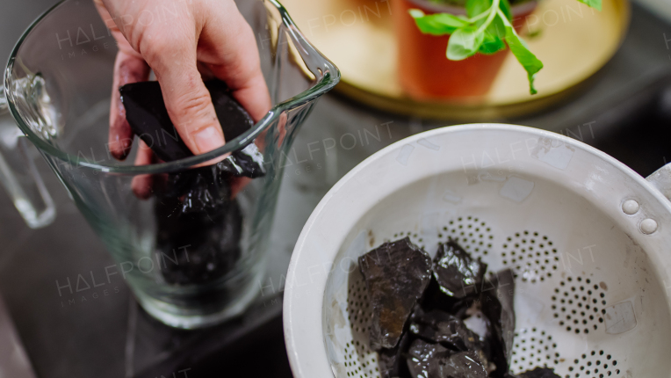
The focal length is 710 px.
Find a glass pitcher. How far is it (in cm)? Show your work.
Location: (156, 222)
Edge pixels: (4, 77), (271, 226)
Size in pixels = sqrt((271 - 4)^2 + (226 - 77)^2) = 306 px
Actual size ≈ 16.6 cm
Depth = focal length * actual size / size in pixels = 710 * 16.6 / 306 = 38.5 cm
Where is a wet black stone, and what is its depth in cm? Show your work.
Location: (169, 138)
Edge pixels: (120, 101), (263, 156)
Size in pixels = sqrt((263 - 120)^2 + (156 - 101)^2) = 153 px
Actual size ≈ 7.7 cm
Depth = focal length * actual size / size in pixels = 710 * 7.7 / 153 = 35.7 cm
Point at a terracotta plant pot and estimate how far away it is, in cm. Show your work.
Location: (434, 49)
Edge pixels: (393, 19), (497, 76)
Size in pixels = sqrt((497 - 393)^2 + (76 - 19)^2) = 119 px
Actual size ≈ 7.7 cm
Depth = focal length * actual size / size in pixels = 710 * 7.7 / 119 = 45.9 cm
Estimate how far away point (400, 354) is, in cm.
34.5
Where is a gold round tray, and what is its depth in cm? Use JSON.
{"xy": [377, 43], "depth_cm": 53.4}
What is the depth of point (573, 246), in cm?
34.0
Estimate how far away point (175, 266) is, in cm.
39.3
